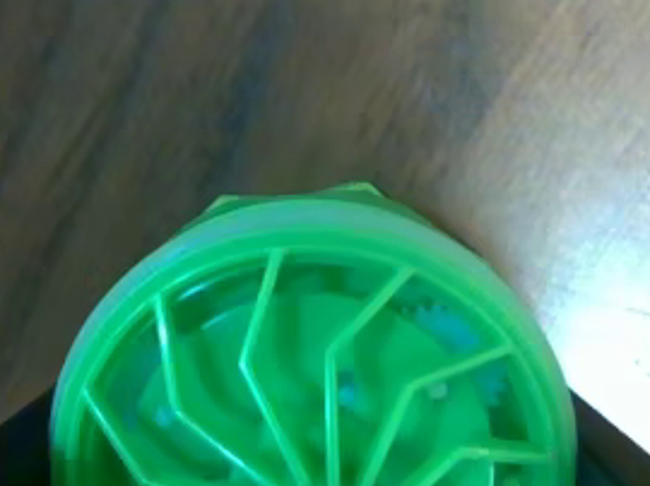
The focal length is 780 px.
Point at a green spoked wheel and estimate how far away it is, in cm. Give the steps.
Position in the image: (311, 436)
Edge pixels: (58, 389), (564, 389)
Span in the image = 564 − 58 = 506 px
Actual span ≈ 4.7 cm
Depth = focal length × actual span ÷ span in the image = 780 × 4.7 ÷ 506 = 7.2 cm
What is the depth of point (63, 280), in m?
0.097
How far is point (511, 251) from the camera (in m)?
0.094
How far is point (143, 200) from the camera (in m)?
0.095
